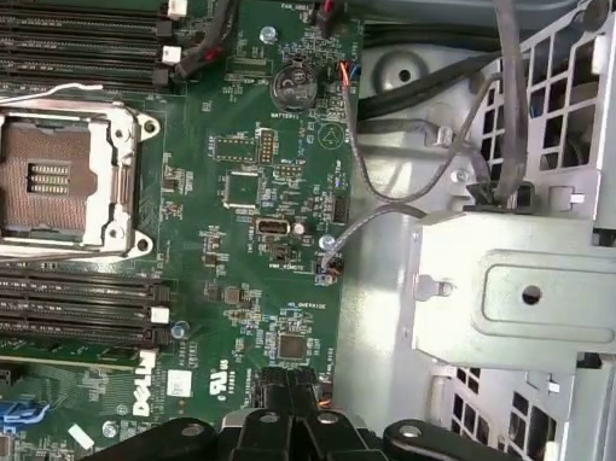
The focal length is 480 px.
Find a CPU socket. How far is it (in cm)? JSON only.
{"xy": [47, 185], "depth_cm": 22.6}
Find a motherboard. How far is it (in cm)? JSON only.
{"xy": [166, 210], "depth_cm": 22.8}
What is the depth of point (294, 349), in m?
0.23
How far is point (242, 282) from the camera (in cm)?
23.0
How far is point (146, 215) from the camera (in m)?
0.23
